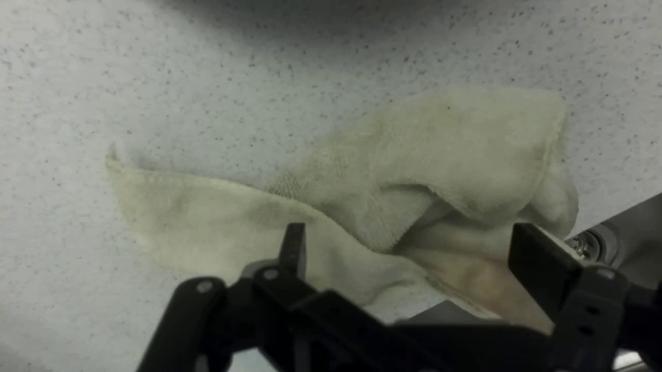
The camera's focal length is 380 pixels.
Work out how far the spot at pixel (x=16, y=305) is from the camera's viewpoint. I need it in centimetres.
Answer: I'd estimate 27.4 centimetres.
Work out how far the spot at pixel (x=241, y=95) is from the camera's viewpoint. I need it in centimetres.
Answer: I'd estimate 18.9 centimetres.
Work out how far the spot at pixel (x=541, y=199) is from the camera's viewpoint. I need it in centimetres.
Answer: I'd estimate 17.5 centimetres.
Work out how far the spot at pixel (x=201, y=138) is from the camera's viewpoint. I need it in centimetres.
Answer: I'd estimate 20.1 centimetres.
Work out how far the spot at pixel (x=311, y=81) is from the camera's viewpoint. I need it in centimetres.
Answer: I'd estimate 18.4 centimetres.
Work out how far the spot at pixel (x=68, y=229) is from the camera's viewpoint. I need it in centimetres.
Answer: I'd estimate 23.7 centimetres.
